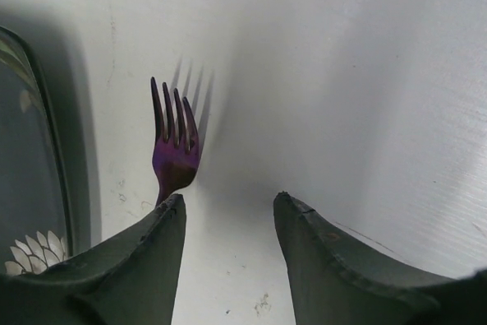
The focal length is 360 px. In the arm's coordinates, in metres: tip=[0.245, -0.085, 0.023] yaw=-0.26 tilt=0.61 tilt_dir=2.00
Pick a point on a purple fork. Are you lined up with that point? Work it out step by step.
Purple fork: at (177, 146)
Spot straight below the gripper: (244, 189)
Offset right in the picture ~ -0.031 m
Offset up in the picture ~ 0.017 m
Picture right, in the arm's axes = (cos(yaw), sin(yaw)) = (cos(-0.26), sin(-0.26)) = (0.966, -0.257)
Picture up, in the arm's axes = (-sin(yaw), cos(yaw)) = (0.257, 0.966)
Move = offset right * picture right + offset up * picture up = -0.031 * (0.966, -0.257) + 0.017 * (0.257, 0.966) = (-0.026, 0.024) m
Goal = tip + move = (0.245, -0.085) + (-0.026, 0.024) = (0.219, -0.061) m
Length of the move = sqrt((-0.026)**2 + 0.024**2) = 0.035 m
Lined up (within 0.02 m)? 0.035 >= 0.02, so no
